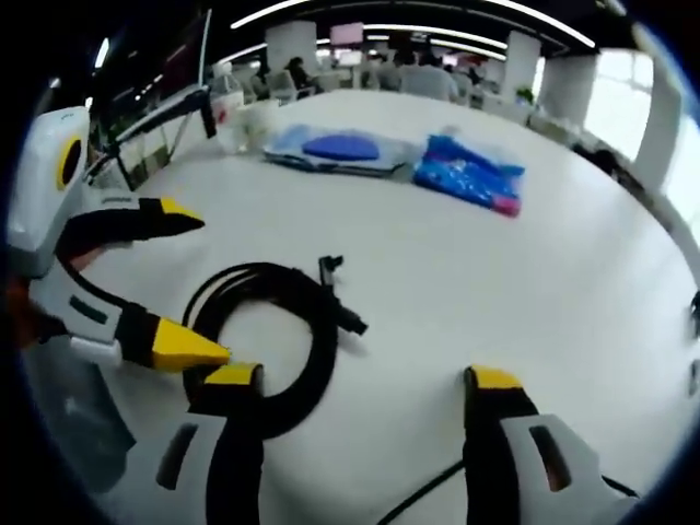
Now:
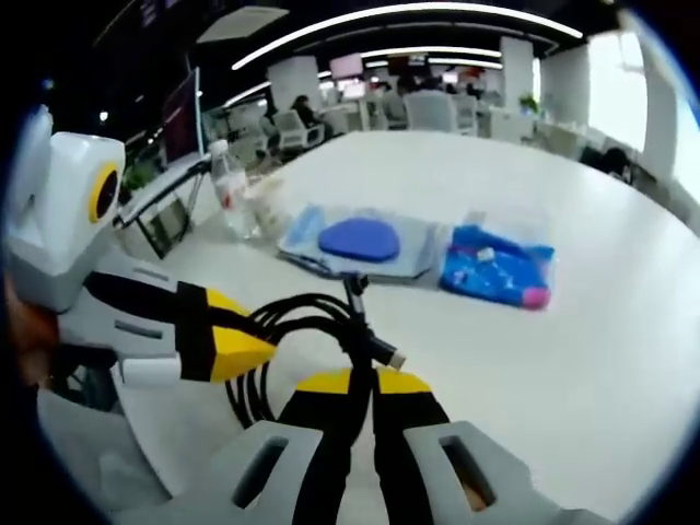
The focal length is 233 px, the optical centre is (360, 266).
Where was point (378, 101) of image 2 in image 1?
[374, 70]
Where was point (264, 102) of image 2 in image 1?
[257, 63]
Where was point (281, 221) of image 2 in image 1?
[269, 134]
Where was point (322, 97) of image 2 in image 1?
[317, 63]
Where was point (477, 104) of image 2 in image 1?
[472, 87]
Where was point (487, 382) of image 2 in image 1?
[462, 256]
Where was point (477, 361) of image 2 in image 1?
[450, 238]
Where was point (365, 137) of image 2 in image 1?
[355, 93]
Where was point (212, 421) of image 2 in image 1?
[168, 295]
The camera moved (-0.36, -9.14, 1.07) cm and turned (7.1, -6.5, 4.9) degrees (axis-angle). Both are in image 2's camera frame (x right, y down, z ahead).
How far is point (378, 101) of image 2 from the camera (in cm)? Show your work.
Same point in image 1: (374, 70)
Lens distortion: too large to triangulate
Depth by eye ≈ 213.4 cm
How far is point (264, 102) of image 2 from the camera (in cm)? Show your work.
Same point in image 1: (257, 63)
Lens distortion: too large to triangulate
Depth by eye ≈ 371.6 cm
